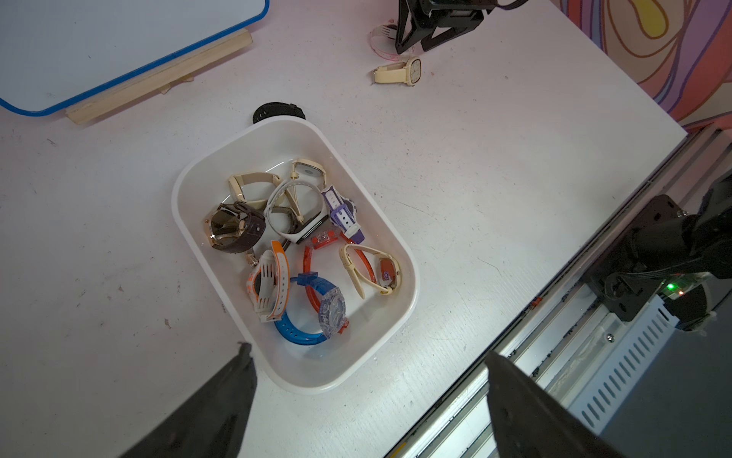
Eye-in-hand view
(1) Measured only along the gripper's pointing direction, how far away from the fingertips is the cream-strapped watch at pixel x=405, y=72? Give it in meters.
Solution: 0.361 meters
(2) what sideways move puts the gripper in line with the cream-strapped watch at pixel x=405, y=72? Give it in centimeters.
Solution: right by 5.6 centimeters
